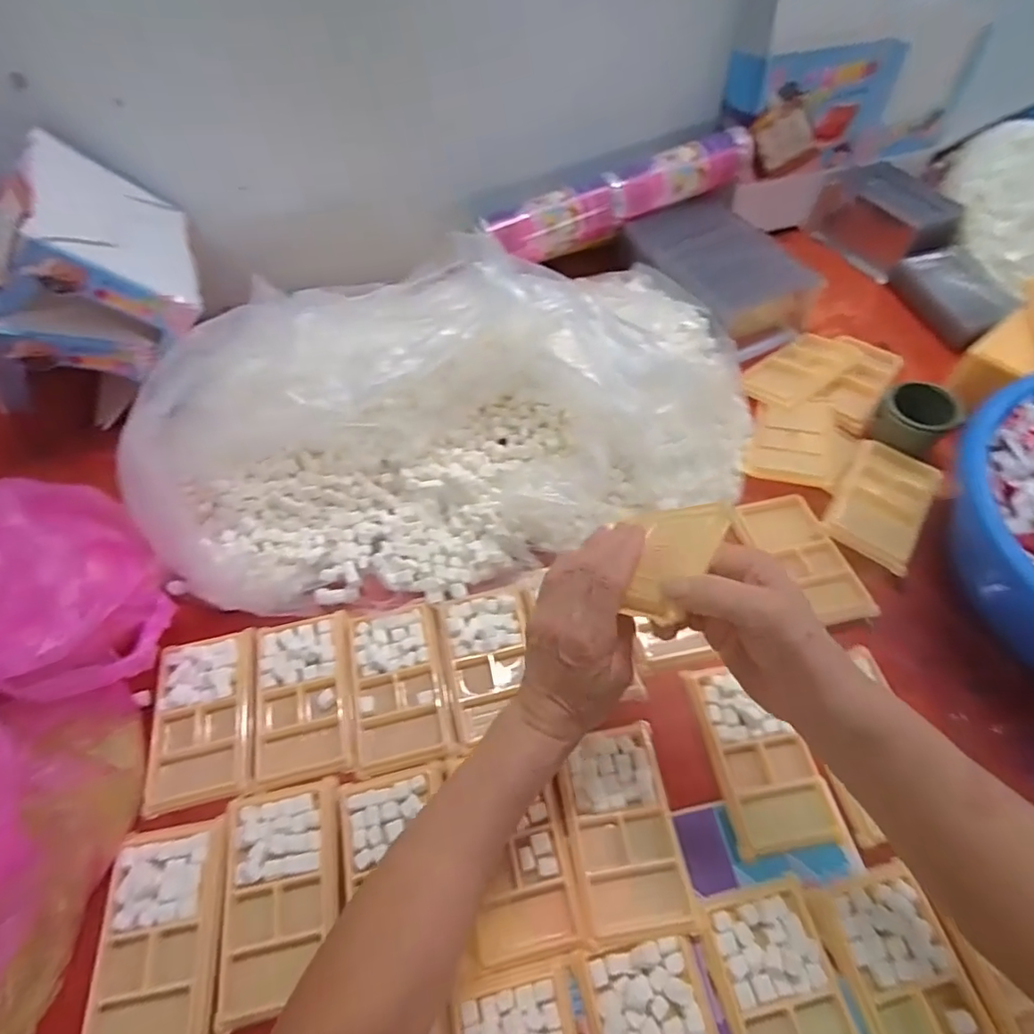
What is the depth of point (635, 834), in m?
0.403
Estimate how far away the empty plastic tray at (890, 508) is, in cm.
54.5
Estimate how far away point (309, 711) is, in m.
0.468
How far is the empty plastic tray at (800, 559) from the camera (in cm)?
52.1
